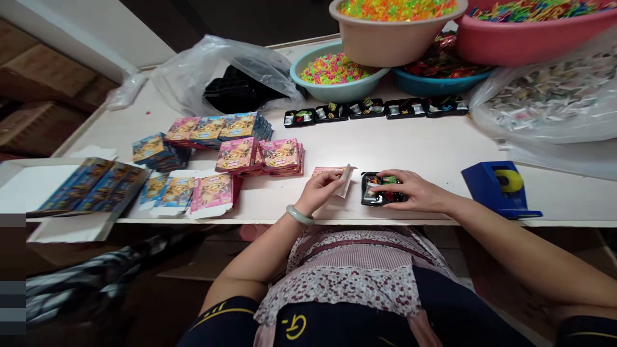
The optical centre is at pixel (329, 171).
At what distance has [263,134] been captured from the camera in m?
0.504

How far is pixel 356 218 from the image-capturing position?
1.210 ft

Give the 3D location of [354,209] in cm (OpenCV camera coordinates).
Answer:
(6.2, 12.4, 38.1)

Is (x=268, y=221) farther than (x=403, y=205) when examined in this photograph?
Yes

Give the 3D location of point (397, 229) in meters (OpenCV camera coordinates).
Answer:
(0.172, 0.192, 0.389)

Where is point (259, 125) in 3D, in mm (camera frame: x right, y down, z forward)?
(-220, -191, 478)

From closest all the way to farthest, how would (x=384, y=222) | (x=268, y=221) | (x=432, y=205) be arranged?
(x=432, y=205), (x=384, y=222), (x=268, y=221)

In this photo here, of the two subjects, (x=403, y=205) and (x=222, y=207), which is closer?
(x=403, y=205)

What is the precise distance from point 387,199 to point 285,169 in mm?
281

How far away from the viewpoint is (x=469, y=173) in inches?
13.93

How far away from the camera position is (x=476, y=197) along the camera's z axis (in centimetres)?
34.1

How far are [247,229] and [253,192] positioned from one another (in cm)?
32.9

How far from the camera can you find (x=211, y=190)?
0.431 m

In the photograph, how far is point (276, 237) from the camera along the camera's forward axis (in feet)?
0.913

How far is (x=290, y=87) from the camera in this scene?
1.579 ft

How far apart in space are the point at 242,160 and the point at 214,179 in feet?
0.479

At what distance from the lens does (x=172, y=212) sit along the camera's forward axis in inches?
17.90

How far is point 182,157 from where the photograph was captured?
1.787ft

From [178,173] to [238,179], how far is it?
0.716ft

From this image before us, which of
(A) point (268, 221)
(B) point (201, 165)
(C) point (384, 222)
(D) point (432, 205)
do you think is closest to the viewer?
(D) point (432, 205)

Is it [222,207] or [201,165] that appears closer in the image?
[222,207]

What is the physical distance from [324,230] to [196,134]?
532 millimetres

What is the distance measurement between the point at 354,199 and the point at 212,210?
1.235 feet
